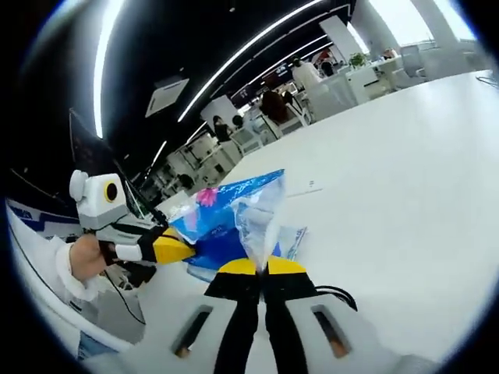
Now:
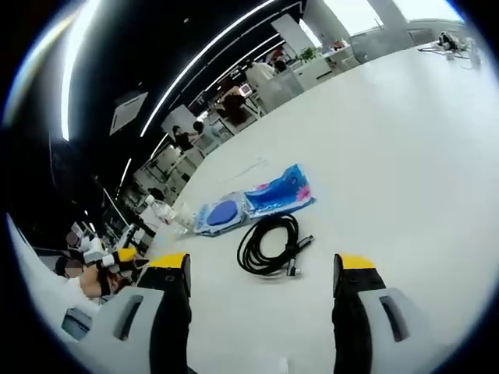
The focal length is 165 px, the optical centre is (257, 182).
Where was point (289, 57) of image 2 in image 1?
[335, 60]
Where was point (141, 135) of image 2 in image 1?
[179, 120]
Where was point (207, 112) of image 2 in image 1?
[249, 106]
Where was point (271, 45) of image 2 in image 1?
[319, 46]
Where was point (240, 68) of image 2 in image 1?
[287, 66]
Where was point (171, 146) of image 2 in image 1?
[208, 134]
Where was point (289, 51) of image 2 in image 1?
[336, 54]
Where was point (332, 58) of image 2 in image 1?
[381, 67]
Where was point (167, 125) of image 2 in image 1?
[207, 114]
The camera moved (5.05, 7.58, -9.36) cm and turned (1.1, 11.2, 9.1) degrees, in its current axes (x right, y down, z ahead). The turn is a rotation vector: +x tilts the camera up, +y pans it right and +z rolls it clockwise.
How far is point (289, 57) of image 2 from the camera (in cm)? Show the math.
In image 1: (335, 60)
Lens distortion: too large to triangulate
Depth ≈ 443.5 cm
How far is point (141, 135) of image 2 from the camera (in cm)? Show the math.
In image 1: (179, 120)
Lens distortion: too large to triangulate
Depth ≈ 429.8 cm
